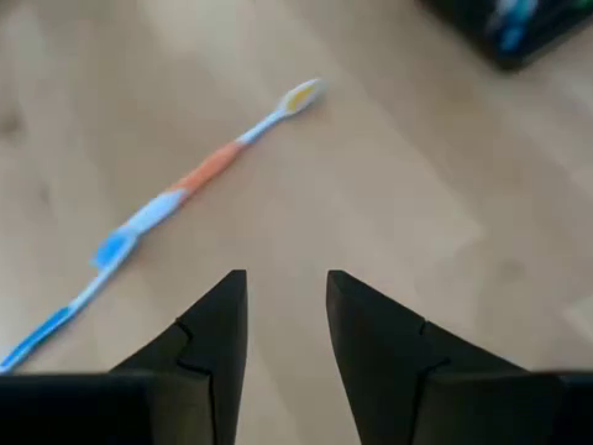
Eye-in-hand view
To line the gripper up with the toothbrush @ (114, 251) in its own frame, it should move 103 millimeters to the left and 56 millimeters down.
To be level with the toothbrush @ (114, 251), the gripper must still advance 143 millimeters.
